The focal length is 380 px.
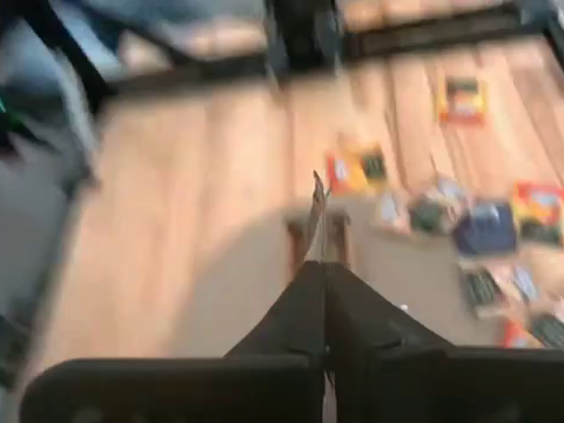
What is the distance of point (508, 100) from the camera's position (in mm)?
520

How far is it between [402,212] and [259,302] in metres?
0.204

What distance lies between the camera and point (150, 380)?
34 millimetres

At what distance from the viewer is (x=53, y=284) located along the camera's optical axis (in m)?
0.521

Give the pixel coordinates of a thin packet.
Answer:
(316, 217)

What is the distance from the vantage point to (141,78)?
0.688 m

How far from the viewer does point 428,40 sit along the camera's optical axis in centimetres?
59.3

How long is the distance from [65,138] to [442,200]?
2.079 feet

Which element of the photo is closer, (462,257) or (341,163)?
(462,257)

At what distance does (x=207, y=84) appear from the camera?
653mm

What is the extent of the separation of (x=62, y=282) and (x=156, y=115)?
0.307 meters

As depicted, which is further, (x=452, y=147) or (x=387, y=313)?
(x=452, y=147)

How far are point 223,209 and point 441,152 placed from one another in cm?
30.1

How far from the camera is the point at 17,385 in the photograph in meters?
0.443

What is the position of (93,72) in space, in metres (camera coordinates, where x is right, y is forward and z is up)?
(-0.313, 0.632, 0.231)

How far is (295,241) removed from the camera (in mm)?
478

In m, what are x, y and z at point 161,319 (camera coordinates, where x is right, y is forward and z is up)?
(-0.147, 0.463, -0.131)

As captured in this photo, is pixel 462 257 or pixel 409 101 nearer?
pixel 462 257
